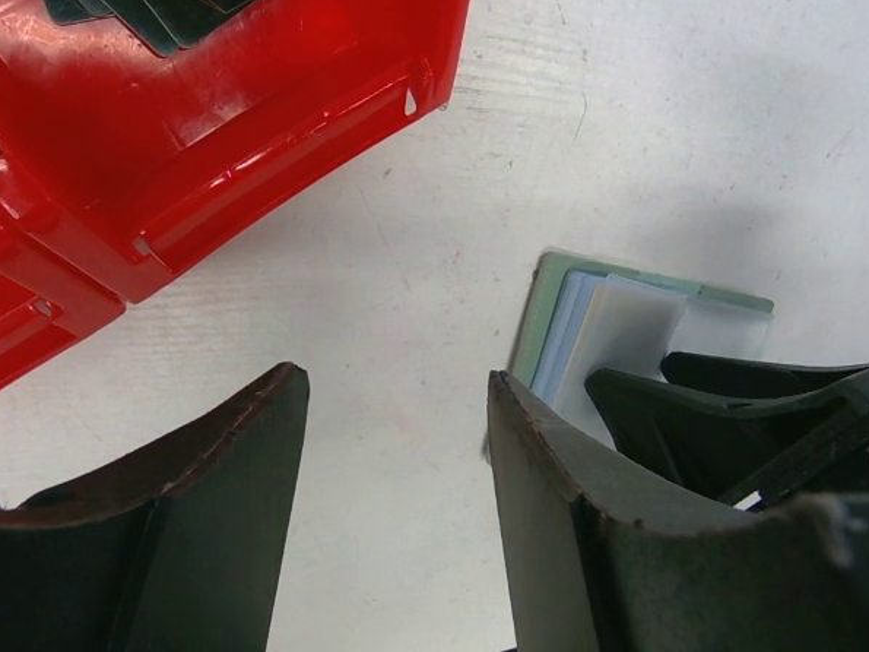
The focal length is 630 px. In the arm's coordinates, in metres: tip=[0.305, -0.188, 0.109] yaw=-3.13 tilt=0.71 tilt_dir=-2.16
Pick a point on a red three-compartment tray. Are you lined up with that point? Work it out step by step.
Red three-compartment tray: pixel (38, 165)
Going straight down, the gripper lands at: (287, 277)
Offset right in the image ≈ -0.068 m
Offset up in the image ≈ 0.051 m
Image right, in the arm's axes = (cos(yaw), sin(yaw)) = (cos(-3.13), sin(-3.13)) = (-1.000, -0.012)
Image up, in the arm's axes = (-sin(yaw), cos(yaw)) = (0.012, -1.000)
Move = offset right × image right + offset up × image up = -0.068 × (-1.000, -0.012) + 0.051 × (0.012, -1.000) = (0.069, -0.050) m
Target = tip + move = (0.305, -0.188) + (0.069, -0.050) = (0.374, -0.238) m
Length of the move = √(0.069² + (-0.050)²) = 0.085 m
Lined up (within 0.02 m)? 0.085 ≥ 0.02, so no
